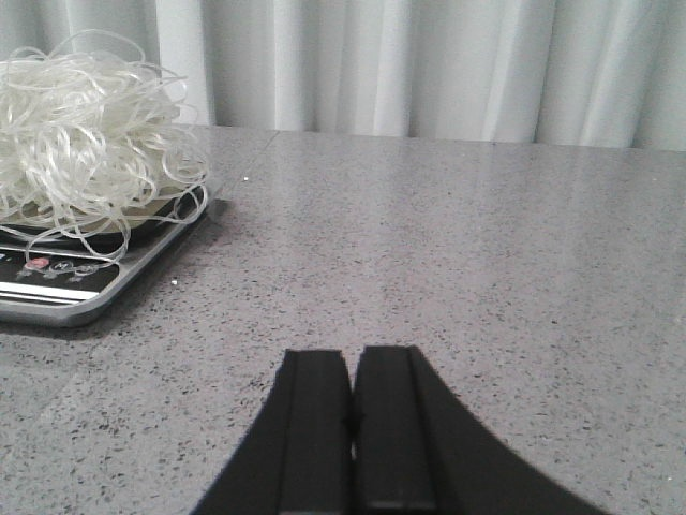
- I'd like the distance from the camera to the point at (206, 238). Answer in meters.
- 0.385 m
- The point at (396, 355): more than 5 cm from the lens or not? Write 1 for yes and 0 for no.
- 1
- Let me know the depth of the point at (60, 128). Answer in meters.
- 0.305 m
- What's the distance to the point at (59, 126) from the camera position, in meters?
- 0.305 m
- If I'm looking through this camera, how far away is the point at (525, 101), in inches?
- 26.2 in
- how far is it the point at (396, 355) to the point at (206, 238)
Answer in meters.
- 0.303 m
